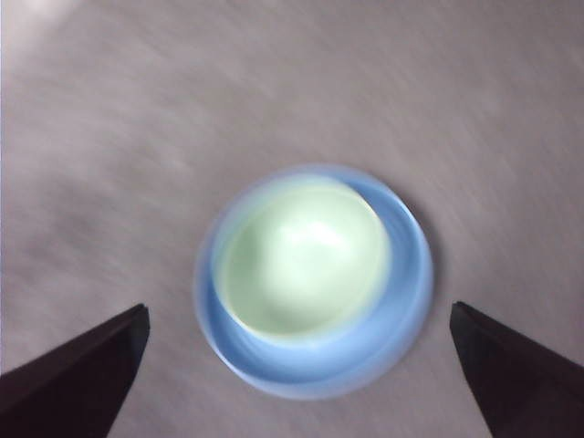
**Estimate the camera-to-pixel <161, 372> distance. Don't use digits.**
Thirty-eight centimetres.

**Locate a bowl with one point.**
<305, 257>

